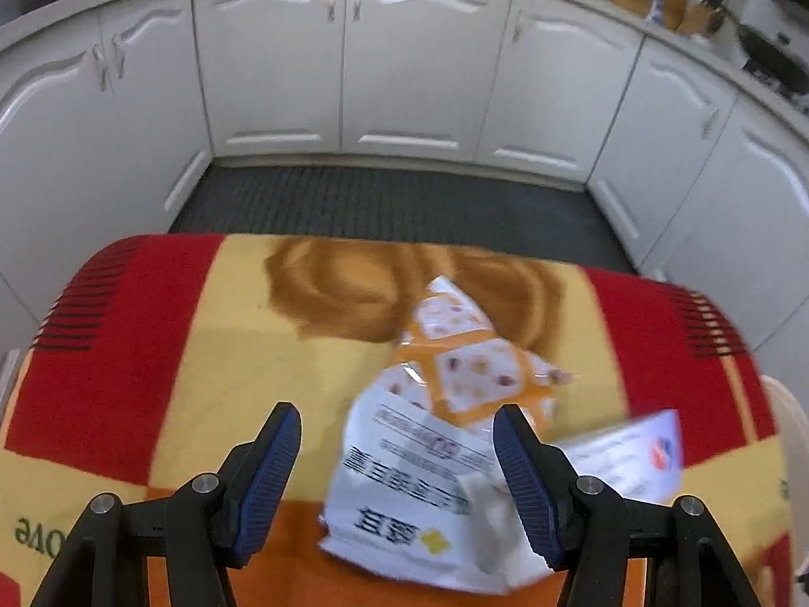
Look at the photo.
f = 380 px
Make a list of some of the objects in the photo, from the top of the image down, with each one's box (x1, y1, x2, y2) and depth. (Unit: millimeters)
1. white kitchen cabinet: [588, 40, 738, 265]; 715 mm
2. orange and white wrapper: [321, 277, 568, 594]; 137 mm
3. white plastic packet: [321, 385, 548, 593]; 132 mm
4. white plastic packet: [552, 409, 683, 504]; 137 mm

